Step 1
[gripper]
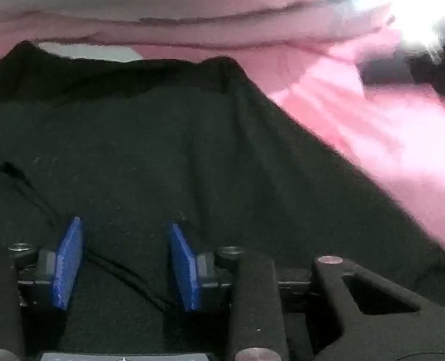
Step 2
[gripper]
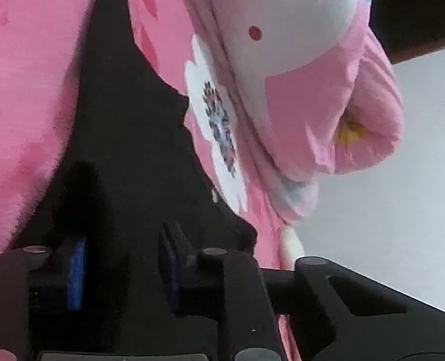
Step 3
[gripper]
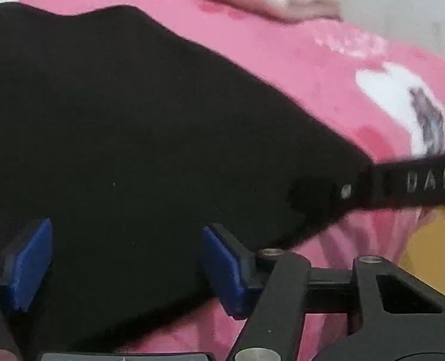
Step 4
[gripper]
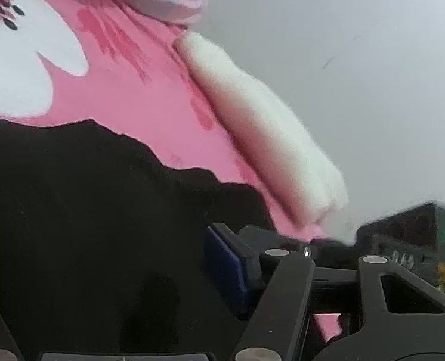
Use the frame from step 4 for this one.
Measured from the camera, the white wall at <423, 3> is 129 cm away.
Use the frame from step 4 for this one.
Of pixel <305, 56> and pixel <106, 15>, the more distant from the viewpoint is pixel <305, 56>.
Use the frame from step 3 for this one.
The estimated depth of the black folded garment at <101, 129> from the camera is 22 cm.
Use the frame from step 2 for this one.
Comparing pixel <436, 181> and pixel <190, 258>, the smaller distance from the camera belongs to pixel <190, 258>.
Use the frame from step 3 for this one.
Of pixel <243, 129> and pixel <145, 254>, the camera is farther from pixel <243, 129>.
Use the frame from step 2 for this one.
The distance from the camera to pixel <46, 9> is 18 cm.
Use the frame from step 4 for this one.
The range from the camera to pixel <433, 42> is 128 cm.
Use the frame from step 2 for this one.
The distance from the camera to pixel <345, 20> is 55 cm.
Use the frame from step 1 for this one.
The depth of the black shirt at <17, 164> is 16 cm.
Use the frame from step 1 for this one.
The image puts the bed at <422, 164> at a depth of 27 cm.
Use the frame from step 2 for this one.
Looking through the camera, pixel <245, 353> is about 7 cm away.
